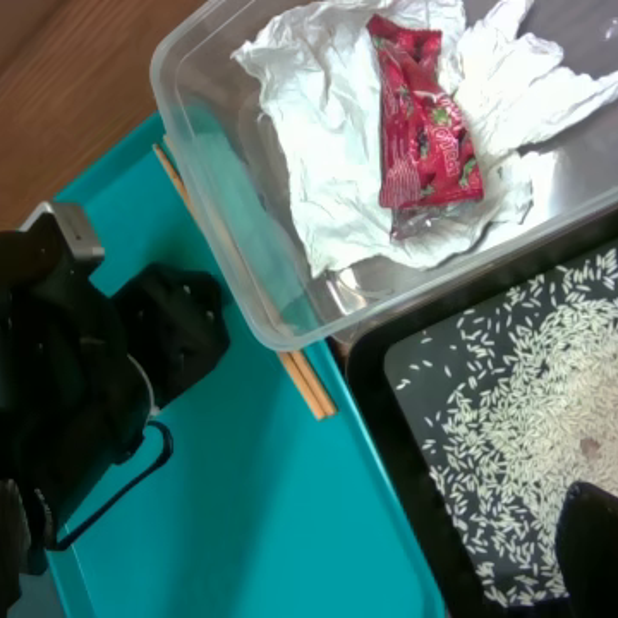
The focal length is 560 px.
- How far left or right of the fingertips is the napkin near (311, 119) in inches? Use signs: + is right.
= +0.5
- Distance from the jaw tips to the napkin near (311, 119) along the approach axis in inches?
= 11.7
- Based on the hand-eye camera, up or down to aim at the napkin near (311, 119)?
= up
